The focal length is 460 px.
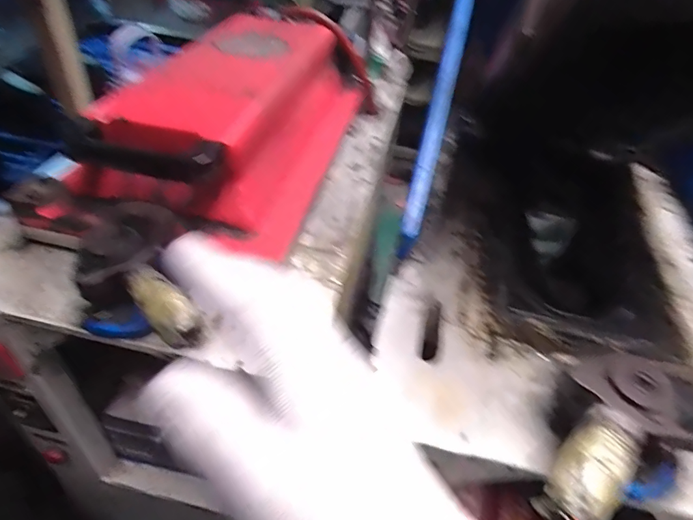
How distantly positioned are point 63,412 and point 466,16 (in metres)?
0.77

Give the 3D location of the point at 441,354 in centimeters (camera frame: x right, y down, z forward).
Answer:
(8.9, 8.9, 43.3)

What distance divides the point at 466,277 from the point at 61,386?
0.50 meters

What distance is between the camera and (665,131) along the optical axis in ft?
2.23

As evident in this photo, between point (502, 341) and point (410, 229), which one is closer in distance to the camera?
point (502, 341)

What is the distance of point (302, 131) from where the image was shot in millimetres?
625

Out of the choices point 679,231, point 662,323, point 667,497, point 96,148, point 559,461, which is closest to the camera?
point 559,461

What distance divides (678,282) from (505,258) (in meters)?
0.20

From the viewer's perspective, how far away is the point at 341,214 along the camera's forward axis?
1.928 ft

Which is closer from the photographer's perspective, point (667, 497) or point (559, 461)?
point (559, 461)

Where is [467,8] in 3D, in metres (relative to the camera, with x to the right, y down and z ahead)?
(0.174, -0.363, 0.666)

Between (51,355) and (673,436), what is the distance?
597 millimetres

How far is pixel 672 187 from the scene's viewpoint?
0.71 metres

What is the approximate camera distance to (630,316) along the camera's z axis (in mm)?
503

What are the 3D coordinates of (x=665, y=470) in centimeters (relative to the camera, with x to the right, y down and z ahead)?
(24.3, 16.0, 35.4)

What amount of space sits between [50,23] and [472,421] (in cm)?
128.8

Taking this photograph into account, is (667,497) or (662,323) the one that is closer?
(667,497)

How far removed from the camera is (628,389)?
33.9cm

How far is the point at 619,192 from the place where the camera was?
692 millimetres

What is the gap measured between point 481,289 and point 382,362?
0.510 ft

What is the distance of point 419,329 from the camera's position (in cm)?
45.4

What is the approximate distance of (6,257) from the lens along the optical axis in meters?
0.50

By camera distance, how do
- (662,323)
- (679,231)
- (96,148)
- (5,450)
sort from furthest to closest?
(5,450), (679,231), (662,323), (96,148)
